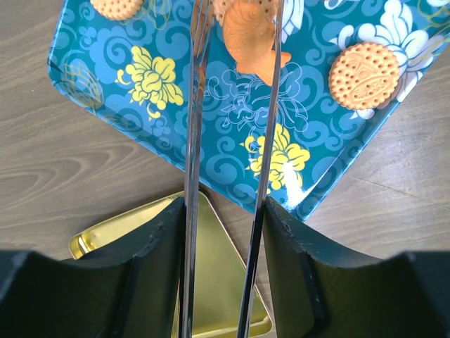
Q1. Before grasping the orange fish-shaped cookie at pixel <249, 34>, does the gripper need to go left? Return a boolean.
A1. false

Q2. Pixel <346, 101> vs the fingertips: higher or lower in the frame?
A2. higher

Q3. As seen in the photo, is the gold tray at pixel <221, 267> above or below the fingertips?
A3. below

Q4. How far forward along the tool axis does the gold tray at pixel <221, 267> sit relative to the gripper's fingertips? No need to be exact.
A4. 2 cm

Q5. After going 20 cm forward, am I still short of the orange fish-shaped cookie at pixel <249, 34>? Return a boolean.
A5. false

